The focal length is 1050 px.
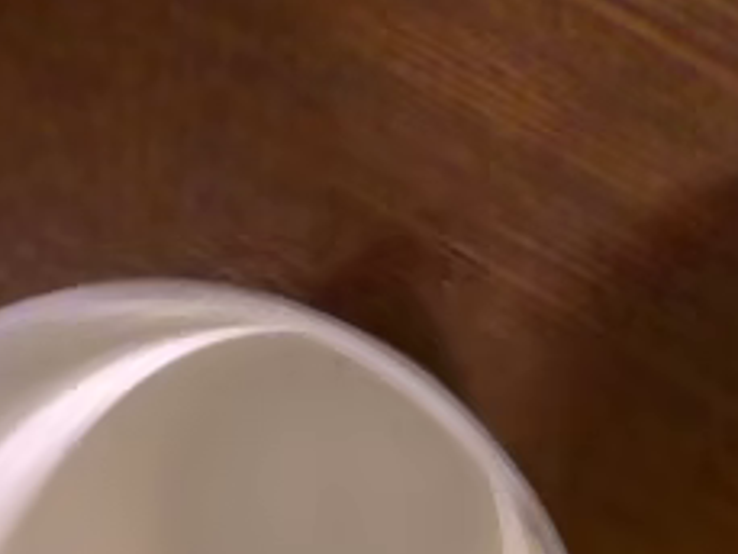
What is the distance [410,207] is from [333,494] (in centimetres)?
4.9

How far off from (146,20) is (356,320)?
60 millimetres

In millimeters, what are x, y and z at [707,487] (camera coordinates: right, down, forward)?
(56, 35, 166)

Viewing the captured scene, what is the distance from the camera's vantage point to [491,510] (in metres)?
0.168

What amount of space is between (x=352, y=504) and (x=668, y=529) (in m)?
0.052

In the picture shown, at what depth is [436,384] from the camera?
0.169 metres

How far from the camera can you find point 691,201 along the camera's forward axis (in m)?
0.166

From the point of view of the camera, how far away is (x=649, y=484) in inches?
6.60

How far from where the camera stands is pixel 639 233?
6.60 inches

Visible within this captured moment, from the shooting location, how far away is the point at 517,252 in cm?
17.0

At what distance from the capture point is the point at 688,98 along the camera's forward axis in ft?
0.546

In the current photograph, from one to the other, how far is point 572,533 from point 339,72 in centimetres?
8.5

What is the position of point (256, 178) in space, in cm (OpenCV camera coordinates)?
(-1.8, -1.6, 17.6)

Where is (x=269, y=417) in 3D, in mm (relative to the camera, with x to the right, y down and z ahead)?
(-16, 23, 173)

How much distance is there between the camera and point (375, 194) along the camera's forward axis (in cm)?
17.3

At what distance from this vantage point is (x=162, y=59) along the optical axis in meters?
0.178

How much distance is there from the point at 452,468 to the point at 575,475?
0.80 inches

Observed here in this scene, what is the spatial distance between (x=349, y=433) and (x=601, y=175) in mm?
59
